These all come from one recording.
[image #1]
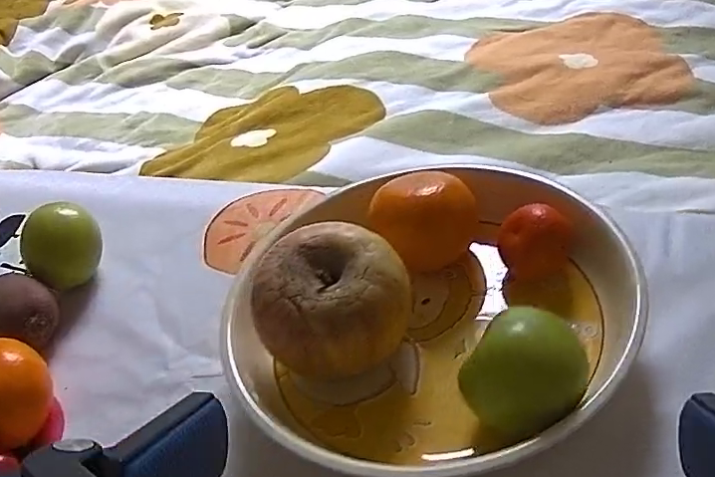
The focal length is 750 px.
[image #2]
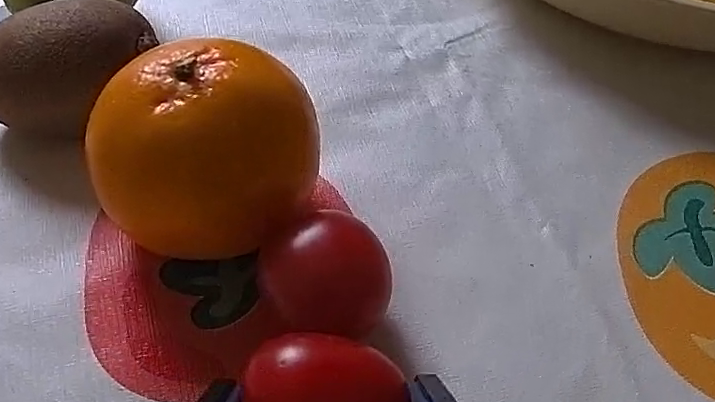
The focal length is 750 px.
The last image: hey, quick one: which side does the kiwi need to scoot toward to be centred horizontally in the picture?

Right

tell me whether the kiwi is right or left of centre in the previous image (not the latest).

Left

